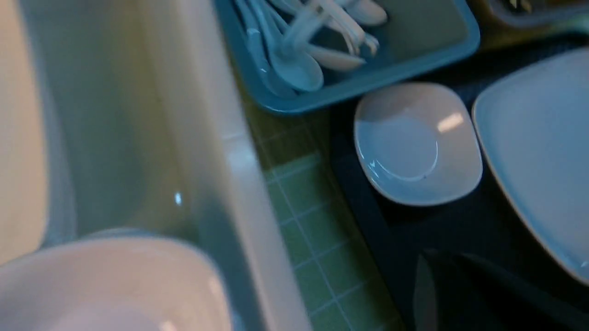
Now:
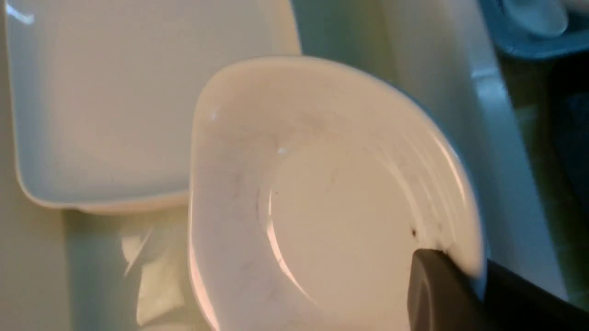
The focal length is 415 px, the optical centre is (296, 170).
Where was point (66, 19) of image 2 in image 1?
out of view
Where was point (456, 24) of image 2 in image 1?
[199, 87]
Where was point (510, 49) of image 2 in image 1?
[268, 107]
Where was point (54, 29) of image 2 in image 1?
out of view
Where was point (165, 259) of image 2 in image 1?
out of view
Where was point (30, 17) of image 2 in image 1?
out of view
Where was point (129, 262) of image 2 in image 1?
out of view
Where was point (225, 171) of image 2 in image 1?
out of view
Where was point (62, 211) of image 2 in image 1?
out of view
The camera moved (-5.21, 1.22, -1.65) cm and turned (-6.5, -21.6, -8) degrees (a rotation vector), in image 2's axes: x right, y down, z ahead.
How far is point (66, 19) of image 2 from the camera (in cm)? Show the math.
Same point in image 1: out of view, so can't triangulate
Depth by eye ≈ 35.0 cm
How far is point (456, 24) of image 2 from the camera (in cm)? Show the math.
Same point in image 1: (199, 87)
Lens distortion: small
Without the rotation = (199, 87) rotated by (6.5, 21.6, 8) degrees = (373, 35)
Disparity in x = 373 − 456 = -83 px
Pixels from centre = 373 − 296 = 77 px
Depth = (focal length × move right − pixels from centre × move ahead) / disparity = (415 × (-5.21) − 77 × (-1.65)) / (-83) = (-2162.15 − (-127.05)) / (-83) = -2035.1 / (-83) = 24.5 cm
